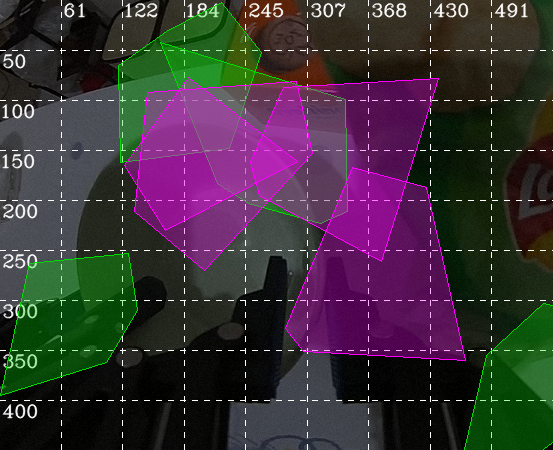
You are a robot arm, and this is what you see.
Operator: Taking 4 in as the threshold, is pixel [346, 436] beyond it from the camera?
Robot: Yes.
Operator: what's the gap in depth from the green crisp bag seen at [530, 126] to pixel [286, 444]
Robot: 4.7 in.
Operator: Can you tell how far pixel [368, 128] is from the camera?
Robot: 2.7 in.
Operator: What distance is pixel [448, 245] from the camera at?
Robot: 2.8 in.
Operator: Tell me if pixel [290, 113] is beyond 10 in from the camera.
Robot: No.
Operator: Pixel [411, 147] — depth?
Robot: 2.5 in.
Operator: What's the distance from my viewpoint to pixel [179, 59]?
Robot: 32.5 in.
